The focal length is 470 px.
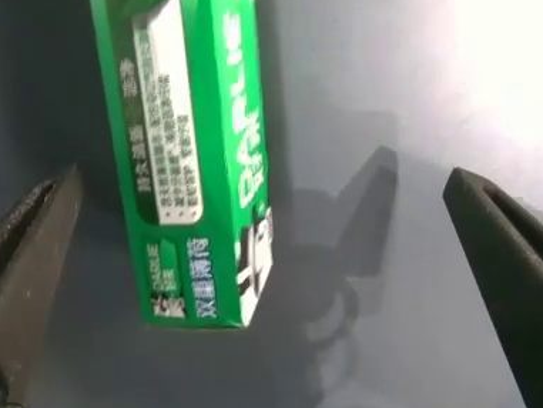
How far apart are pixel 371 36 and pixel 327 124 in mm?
31

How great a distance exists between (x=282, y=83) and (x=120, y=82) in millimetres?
59

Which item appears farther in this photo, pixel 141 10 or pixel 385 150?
pixel 385 150

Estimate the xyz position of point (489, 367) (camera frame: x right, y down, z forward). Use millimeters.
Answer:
(78, 59, 178)

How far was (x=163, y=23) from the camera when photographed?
0.119 metres

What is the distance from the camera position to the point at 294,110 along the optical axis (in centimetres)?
16.4

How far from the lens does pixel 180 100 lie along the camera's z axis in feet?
0.404

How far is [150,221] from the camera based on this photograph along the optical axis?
130 millimetres

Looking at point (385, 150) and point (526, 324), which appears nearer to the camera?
point (526, 324)

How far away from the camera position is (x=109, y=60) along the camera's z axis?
0.404 feet

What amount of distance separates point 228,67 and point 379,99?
0.057 metres

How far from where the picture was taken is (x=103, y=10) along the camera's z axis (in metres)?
0.120

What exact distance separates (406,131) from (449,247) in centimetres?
4.3

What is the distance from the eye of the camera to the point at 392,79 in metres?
0.158

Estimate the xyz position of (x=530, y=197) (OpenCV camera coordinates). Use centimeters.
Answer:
(8.5, -0.2, 16.5)

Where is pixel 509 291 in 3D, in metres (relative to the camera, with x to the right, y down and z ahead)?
(0.048, 0.018, 0.100)

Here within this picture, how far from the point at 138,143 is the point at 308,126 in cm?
6.3

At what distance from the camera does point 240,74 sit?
136 mm

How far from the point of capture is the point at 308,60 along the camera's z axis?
0.159m

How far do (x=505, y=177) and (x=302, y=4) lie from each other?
3.46 inches
